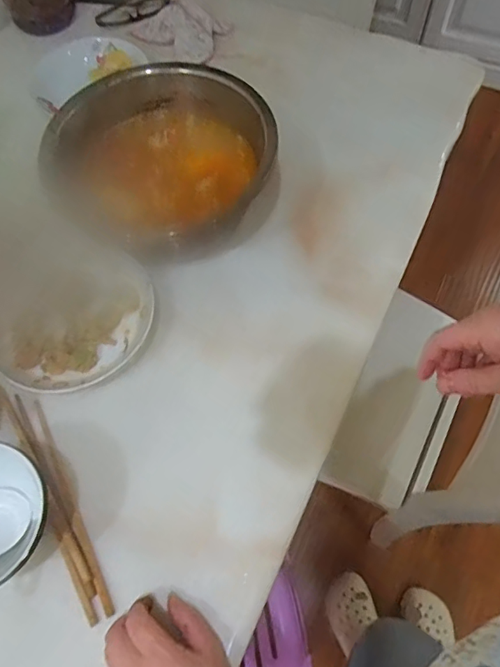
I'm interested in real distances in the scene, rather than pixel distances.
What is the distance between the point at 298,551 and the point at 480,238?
52.63 inches

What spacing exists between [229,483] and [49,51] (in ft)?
2.443

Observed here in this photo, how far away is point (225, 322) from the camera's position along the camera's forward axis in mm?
613

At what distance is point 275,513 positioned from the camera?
507 millimetres

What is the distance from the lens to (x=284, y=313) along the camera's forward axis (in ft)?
2.061

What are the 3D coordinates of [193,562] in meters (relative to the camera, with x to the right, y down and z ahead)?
(-0.056, 0.225, 0.492)

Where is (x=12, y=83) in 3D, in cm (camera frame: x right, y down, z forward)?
(-37.1, -39.1, 78.0)

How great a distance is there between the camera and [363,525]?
1243mm

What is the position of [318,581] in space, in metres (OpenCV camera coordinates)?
(0.167, 0.602, 1.213)

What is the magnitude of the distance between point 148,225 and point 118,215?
0.040 metres

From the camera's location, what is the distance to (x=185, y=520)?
510 millimetres

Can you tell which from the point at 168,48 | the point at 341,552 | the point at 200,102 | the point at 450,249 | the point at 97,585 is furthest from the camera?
the point at 450,249

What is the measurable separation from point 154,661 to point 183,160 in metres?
0.552

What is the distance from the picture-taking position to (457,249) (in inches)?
72.98

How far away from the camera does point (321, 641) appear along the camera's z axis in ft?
3.792

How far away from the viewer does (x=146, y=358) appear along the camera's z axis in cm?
58.6

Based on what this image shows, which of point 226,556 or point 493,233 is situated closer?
point 226,556

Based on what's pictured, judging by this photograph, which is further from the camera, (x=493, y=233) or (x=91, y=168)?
(x=493, y=233)

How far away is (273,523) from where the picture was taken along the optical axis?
1.651ft

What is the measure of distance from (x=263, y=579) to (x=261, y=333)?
270mm

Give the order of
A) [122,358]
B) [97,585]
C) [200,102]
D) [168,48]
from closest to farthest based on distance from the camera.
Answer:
[97,585] → [122,358] → [200,102] → [168,48]

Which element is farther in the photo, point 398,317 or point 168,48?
point 398,317

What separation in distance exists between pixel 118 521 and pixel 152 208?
37.2 centimetres
